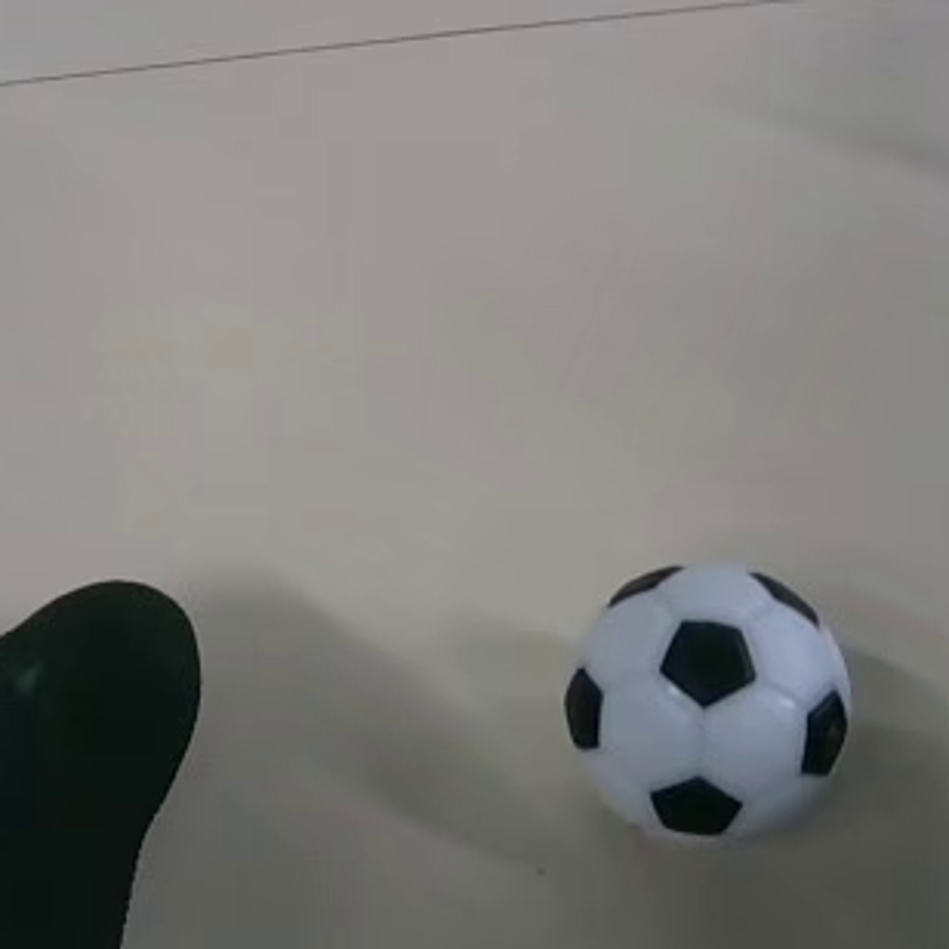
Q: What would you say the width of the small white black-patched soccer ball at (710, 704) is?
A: about 2 cm
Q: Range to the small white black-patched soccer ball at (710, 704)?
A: about 10 cm
